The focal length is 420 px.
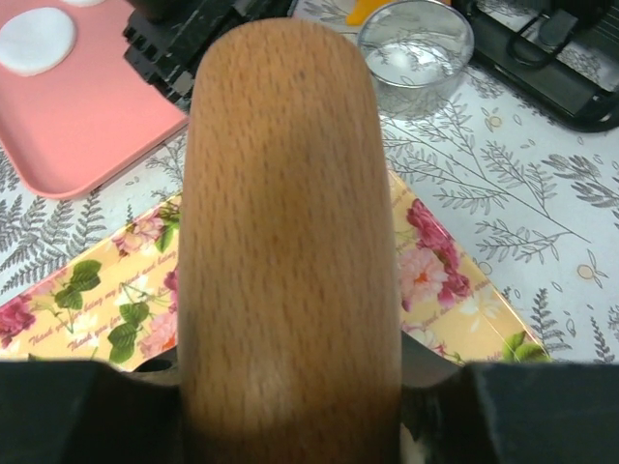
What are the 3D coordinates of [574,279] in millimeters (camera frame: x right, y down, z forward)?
(151, 27, 239)

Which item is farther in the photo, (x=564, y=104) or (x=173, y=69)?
(x=564, y=104)

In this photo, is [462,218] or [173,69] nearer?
[173,69]

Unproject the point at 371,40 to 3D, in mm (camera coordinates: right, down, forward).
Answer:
(43, -134, 292)

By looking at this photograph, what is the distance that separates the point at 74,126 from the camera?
0.293 metres

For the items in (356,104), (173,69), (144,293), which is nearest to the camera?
(356,104)

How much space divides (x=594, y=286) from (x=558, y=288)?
0.065 ft

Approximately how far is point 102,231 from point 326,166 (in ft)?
0.833

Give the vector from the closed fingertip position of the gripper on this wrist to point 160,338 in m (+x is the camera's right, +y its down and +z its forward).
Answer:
(-0.084, 0.042, 0.091)

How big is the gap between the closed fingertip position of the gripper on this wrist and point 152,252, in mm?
145

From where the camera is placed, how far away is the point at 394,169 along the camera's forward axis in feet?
0.882

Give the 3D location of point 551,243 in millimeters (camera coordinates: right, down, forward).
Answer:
(142, 7, 246)

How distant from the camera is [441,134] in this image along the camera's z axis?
0.899 feet

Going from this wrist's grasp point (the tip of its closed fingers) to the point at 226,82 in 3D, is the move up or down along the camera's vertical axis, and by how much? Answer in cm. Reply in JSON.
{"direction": "up", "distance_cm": 4.2}

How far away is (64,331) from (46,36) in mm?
230

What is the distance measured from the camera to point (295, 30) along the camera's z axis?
0.066 metres

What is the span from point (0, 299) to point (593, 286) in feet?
1.176

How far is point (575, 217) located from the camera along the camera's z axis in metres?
0.250

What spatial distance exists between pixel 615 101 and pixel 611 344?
0.140 meters

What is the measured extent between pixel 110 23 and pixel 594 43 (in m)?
0.345

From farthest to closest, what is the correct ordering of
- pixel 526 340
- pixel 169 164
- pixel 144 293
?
pixel 169 164, pixel 144 293, pixel 526 340

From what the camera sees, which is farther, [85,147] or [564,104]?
[85,147]

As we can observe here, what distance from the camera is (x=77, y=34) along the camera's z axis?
321 mm

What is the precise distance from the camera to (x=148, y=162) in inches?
11.17

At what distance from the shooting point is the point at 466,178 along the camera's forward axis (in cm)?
26.3

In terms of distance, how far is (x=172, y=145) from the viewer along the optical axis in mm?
287

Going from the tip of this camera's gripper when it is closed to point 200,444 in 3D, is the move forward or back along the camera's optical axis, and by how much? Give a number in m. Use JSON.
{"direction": "back", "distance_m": 0.092}
